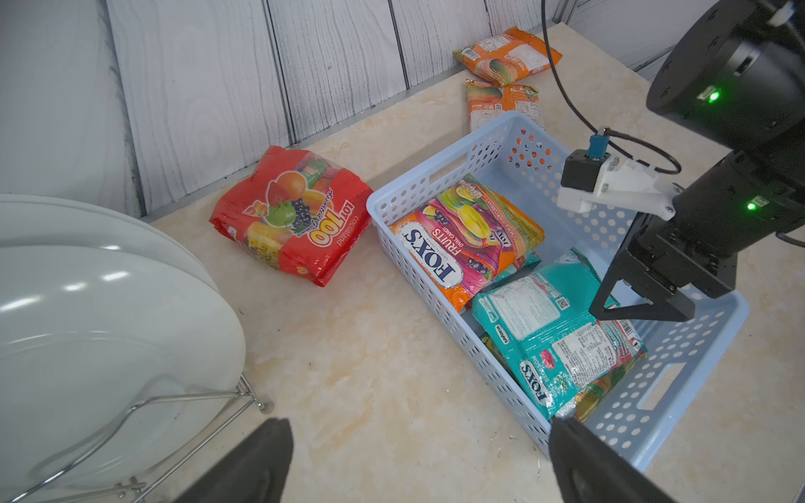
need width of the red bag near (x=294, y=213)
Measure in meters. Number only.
0.152

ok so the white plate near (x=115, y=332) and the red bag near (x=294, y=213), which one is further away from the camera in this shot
red bag

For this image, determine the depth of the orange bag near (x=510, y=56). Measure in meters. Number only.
0.512

